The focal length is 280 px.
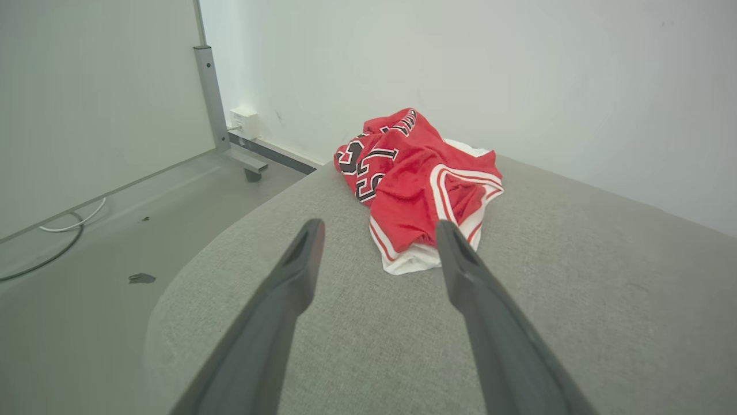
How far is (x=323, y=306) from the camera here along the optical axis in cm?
21.9

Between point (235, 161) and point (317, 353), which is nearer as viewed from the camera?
point (317, 353)

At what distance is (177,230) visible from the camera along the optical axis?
73.6cm

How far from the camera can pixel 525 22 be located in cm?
50.6

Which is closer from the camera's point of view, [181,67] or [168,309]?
[168,309]

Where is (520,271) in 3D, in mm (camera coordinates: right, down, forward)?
(138, 49, 251)

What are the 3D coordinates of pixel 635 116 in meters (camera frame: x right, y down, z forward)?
(0.496, -0.188, 0.491)

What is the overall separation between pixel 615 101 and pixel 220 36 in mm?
1057

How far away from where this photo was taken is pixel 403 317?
0.21 m

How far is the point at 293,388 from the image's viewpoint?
0.576ft

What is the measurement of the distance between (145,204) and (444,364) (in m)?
0.96

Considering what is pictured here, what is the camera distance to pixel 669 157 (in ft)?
1.62

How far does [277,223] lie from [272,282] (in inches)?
8.97

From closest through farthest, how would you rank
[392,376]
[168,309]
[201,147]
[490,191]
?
[392,376], [168,309], [490,191], [201,147]

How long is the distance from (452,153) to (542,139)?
35.1 cm

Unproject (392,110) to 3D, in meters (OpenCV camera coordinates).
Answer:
(0.061, -0.274, 0.706)

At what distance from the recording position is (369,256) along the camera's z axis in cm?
25.7

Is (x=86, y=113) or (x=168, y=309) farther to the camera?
(x=86, y=113)

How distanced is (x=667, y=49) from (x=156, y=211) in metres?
1.21

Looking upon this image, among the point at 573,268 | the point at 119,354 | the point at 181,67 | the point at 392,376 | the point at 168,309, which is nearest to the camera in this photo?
the point at 392,376

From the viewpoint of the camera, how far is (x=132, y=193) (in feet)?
2.76

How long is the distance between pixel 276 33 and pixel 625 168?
2.976ft

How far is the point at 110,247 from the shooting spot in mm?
666
